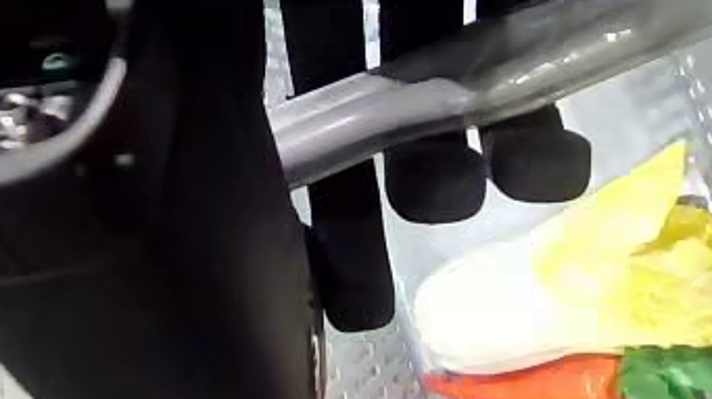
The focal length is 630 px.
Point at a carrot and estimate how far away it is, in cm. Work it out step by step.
Location: (568, 391)
Endpoints: (437, 392), (616, 392)
Size in pixels = 616 - 437 = 179 px
True size ≈ 10.4 cm
Distance from the camera = focal length * true size / size in pixels = 630 * 10.4 / 179 = 36.6 cm
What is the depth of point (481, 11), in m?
0.086
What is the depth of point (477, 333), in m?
0.377
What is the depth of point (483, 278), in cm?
38.9
